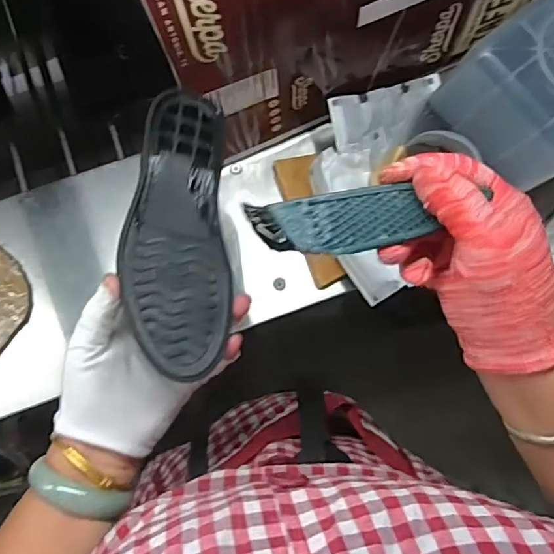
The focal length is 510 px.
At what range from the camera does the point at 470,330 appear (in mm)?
299

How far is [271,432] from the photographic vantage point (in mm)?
448

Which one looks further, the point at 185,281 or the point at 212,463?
the point at 212,463

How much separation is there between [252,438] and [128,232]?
0.221 meters

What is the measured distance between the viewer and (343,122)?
54.9 cm

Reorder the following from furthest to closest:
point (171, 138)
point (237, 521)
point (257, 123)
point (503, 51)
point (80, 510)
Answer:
point (257, 123) → point (503, 51) → point (171, 138) → point (80, 510) → point (237, 521)

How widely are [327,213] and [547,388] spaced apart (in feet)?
0.501

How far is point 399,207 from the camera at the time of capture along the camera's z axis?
0.946ft

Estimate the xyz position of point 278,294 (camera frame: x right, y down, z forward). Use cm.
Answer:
(0.2, 2.6, 77.5)

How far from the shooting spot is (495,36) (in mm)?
427

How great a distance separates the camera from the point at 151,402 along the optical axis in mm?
348

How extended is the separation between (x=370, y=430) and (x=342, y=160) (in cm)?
27.1

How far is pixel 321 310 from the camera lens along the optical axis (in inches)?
33.27

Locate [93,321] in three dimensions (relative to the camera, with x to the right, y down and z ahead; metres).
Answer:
(-0.118, 0.028, 0.324)

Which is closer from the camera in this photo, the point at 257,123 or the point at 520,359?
the point at 520,359

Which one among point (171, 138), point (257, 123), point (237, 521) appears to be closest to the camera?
point (237, 521)

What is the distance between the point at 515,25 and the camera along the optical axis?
42.3 cm

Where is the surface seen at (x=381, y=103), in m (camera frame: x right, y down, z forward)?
(0.116, -0.194, 0.560)

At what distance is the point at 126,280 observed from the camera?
13.16 inches

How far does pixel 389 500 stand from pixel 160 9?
0.356 m

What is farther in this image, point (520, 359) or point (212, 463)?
point (212, 463)

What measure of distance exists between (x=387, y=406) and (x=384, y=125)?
42.9cm

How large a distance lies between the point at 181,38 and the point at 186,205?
0.144m
